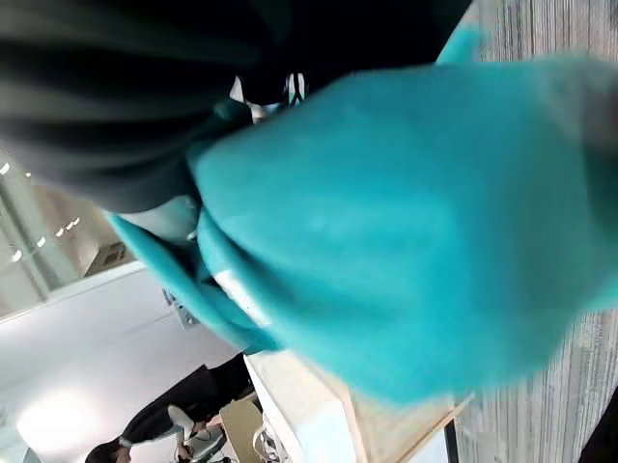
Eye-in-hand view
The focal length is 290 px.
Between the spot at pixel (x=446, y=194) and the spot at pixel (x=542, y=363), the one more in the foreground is the spot at pixel (x=446, y=194).
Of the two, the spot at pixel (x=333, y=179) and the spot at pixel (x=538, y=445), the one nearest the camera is the spot at pixel (x=333, y=179).
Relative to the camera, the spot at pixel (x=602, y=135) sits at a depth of 10.6 centimetres.
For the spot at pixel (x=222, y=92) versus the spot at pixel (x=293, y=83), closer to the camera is the spot at pixel (x=222, y=92).
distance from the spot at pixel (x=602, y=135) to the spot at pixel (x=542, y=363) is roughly 9.2 centimetres
